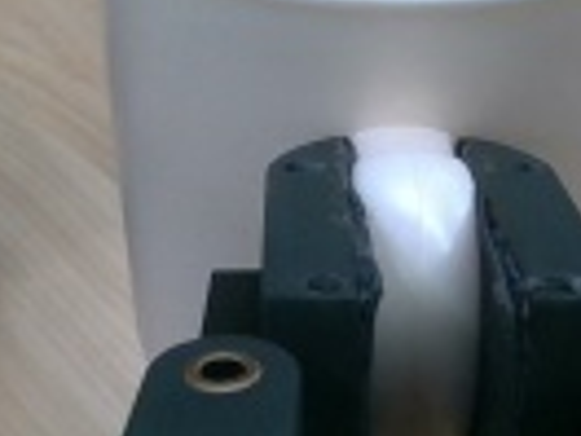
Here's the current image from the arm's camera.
Question: I'm trying to figure out if pixel (547, 204) or pixel (24, 138) is closer to the camera. Which?
Answer: pixel (547, 204)

Question: Which has more distance from the camera: pixel (354, 19) or pixel (217, 429)?
Answer: pixel (354, 19)

Question: From where this photo was taken, how far away is the cream ceramic mug near (393, 11)? In centimeters, please.
Answer: 8.8

